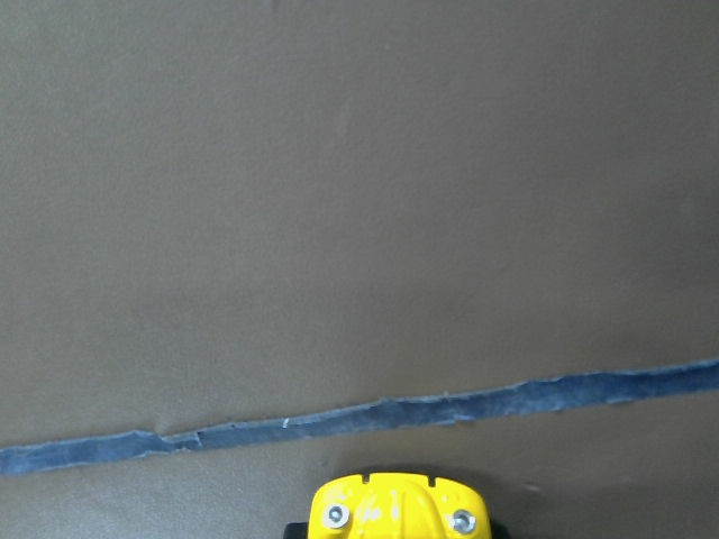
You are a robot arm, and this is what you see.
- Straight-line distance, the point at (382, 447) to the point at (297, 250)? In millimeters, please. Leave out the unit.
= 60
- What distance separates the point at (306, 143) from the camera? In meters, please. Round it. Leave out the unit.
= 0.12
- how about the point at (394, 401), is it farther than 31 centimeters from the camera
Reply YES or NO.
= NO
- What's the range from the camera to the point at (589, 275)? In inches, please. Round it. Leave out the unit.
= 5
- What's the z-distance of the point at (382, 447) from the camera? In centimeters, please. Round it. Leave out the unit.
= 15
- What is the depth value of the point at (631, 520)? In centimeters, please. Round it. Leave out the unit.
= 15
